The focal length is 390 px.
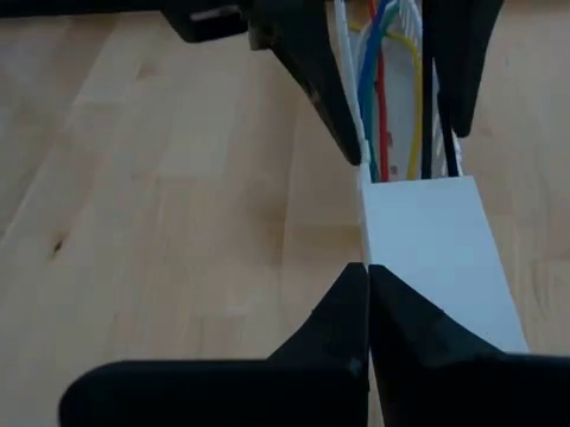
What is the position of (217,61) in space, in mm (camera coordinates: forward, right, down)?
(319, -54, -123)

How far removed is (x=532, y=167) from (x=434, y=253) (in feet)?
0.415

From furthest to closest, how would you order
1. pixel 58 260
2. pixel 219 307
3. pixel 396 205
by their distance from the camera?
pixel 58 260 → pixel 219 307 → pixel 396 205

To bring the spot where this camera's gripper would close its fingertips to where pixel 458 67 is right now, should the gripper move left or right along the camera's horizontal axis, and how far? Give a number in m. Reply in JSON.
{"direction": "right", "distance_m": 0.060}

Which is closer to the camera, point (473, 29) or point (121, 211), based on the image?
point (473, 29)

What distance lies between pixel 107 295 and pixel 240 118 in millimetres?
144

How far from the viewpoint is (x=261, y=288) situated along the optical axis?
20.9cm

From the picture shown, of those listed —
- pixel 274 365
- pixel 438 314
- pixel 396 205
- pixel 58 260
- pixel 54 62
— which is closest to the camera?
pixel 274 365

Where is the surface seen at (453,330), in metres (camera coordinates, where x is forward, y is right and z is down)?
(0.064, 0.029, 0.020)

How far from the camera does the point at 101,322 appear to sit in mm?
215

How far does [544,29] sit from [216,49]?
0.264 metres

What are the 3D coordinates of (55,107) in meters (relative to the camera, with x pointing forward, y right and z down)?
(0.318, -0.177, -0.083)

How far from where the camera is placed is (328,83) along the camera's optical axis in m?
0.169

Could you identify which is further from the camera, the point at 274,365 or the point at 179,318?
the point at 179,318

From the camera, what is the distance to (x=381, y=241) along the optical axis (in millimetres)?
155

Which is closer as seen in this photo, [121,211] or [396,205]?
[396,205]

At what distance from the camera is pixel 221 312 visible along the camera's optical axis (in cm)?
20.6

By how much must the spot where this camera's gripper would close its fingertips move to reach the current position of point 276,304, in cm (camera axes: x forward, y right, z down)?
(9.6, -2.6, 2.9)

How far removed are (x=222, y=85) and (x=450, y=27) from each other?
0.586 feet

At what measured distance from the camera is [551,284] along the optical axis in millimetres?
183

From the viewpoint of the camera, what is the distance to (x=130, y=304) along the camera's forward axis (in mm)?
218

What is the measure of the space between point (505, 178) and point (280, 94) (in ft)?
0.542

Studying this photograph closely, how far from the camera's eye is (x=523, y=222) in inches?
8.00

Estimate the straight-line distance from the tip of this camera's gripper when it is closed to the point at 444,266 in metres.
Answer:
0.052

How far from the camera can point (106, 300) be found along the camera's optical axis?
22.1 cm

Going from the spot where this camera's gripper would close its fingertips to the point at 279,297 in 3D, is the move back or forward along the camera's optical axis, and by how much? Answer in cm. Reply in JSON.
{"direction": "forward", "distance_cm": 9.8}

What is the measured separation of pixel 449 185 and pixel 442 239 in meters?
0.028
